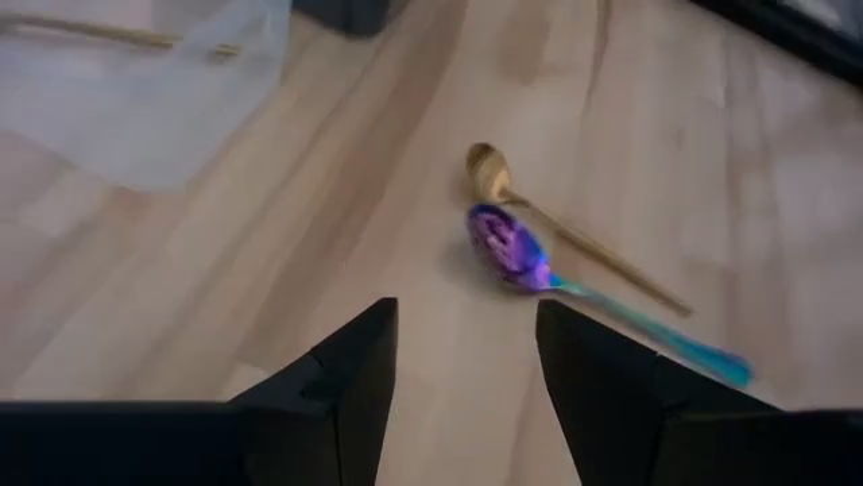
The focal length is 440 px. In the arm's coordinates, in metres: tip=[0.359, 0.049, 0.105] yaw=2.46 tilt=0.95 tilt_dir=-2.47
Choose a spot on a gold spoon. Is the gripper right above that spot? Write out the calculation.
Gold spoon: at (488, 168)
Spot straight below the gripper: (389, 415)
Gap right in the image ≈ 0.048 m
Gap up in the image ≈ 0.139 m
Image right, in the arm's axes = (cos(yaw), sin(yaw)) = (cos(2.46), sin(2.46)) = (-0.777, 0.630)
Image up, in the arm's axes = (-sin(yaw), cos(yaw)) = (-0.630, -0.777)
Move = gap right · image right + gap up · image up = 0.048 · (-0.777, 0.630) + 0.139 · (-0.630, -0.777) = (-0.125, -0.078) m
Target = tip + move = (0.359, 0.049) + (-0.125, -0.078) = (0.234, -0.029) m
Length of the move = √((-0.125)² + (-0.078)²) = 0.147 m
Lined up (within 0.02 m)? 0.147 ≥ 0.02, so no
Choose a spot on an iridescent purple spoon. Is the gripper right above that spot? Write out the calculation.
Iridescent purple spoon: at (513, 253)
Spot straight below the gripper: (389, 415)
Gap right in the image ≈ 0.057 m
Gap up in the image ≈ 0.080 m
Image right, in the arm's axes = (cos(yaw), sin(yaw)) = (cos(2.46), sin(2.46)) = (-0.777, 0.630)
Image up, in the arm's axes = (-sin(yaw), cos(yaw)) = (-0.630, -0.777)
Move = gap right · image right + gap up · image up = 0.057 · (-0.777, 0.630) + 0.080 · (-0.630, -0.777) = (-0.095, -0.026) m
Target = tip + move = (0.359, 0.049) + (-0.095, -0.026) = (0.264, 0.023) m
Length of the move = √((-0.095)² + (-0.026)²) = 0.098 m
Lined up (within 0.02 m)? 0.098 ≥ 0.02, so no
